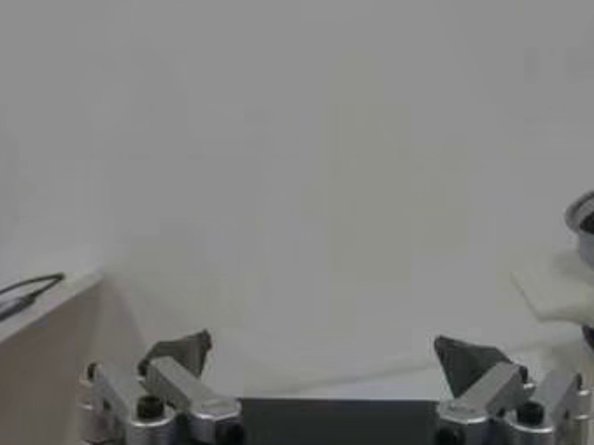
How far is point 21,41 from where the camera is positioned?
710 millimetres

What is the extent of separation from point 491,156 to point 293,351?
0.33 m

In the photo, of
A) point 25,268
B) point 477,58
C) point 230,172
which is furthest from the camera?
point 25,268

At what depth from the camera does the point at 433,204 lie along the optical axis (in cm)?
66.8

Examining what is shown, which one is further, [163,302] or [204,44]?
[163,302]

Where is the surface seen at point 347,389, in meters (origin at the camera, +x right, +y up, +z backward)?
(0.061, -0.199, -0.695)

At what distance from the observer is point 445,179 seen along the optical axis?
661 millimetres

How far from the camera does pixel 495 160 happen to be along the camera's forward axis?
2.133 feet

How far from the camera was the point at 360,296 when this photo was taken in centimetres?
69.9

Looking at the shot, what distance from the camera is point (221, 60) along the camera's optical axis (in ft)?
2.22

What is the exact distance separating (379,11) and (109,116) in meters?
0.35

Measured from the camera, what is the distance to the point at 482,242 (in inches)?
26.27

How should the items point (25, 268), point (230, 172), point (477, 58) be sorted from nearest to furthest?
point (477, 58), point (230, 172), point (25, 268)

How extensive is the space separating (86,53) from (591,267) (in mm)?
613

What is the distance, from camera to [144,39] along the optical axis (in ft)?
2.25

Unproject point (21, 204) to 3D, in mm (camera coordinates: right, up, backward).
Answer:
(-355, 24, -745)

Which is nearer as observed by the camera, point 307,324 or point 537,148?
point 537,148

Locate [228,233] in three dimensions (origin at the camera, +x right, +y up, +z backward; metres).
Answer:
(-0.084, -0.014, -0.710)

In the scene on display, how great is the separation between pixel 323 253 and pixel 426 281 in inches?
4.99

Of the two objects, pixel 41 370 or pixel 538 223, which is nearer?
pixel 538 223

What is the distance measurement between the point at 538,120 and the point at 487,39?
10.6 centimetres

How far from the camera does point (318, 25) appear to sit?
2.145ft

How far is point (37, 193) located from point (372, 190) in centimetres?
42.6
